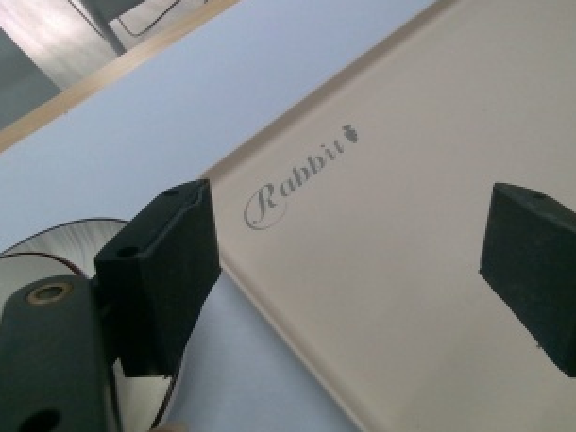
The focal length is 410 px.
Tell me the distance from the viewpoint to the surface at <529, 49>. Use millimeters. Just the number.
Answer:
281
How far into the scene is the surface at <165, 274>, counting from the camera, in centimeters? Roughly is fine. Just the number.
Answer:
8
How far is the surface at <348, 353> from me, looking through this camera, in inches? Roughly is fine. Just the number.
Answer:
8
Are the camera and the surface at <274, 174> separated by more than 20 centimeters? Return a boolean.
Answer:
true
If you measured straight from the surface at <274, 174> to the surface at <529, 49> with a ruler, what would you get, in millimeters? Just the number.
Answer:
205
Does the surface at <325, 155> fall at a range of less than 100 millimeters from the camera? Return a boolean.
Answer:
false
